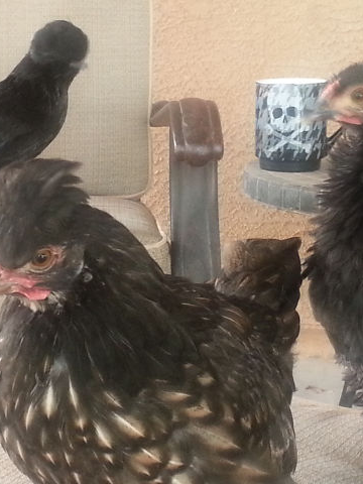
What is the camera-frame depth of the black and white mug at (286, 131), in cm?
95.7
